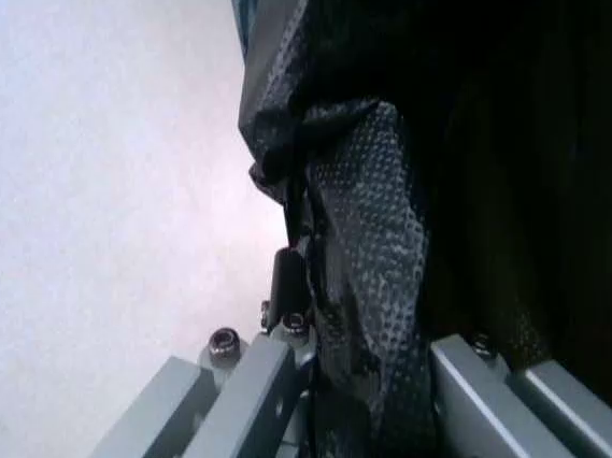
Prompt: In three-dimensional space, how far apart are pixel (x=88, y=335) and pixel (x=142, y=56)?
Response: 7.6 inches

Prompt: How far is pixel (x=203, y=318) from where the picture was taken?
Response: 13.9 inches

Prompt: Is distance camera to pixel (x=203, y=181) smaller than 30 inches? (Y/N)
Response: Y

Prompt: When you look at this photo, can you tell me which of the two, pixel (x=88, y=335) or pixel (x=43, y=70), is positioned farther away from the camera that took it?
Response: Pixel (x=88, y=335)

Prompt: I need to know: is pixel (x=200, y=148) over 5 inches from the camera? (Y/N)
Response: Y

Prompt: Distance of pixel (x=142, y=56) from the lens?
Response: 10.7 inches

